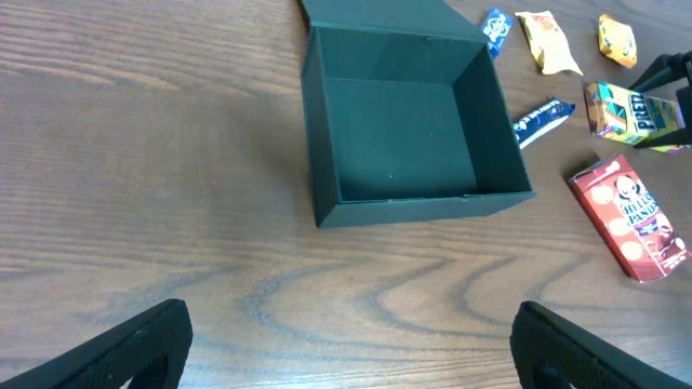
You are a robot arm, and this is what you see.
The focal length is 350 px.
Rotate this image 180 degrees: would the lid then appear higher than the small blue packet at (x=546, y=118)? -> no
Pushing the small blue packet at (x=546, y=118) in a straight line until it touches the lid: which way does the small blue packet at (x=546, y=118) travel in the camera's view, left or right? -> left
Cutting a strip off one side of this photo to lose the lid but keep the small blue packet at (x=546, y=118), which side should I cut, left or right? -> left
Suppose the image is a map with north at the top. Is the lid north of the small blue packet at (x=546, y=118)? -> yes
Which way should the Hello Panda box at (x=647, y=246) slide to reach the nearer side edge of the photo, left or right? -> right
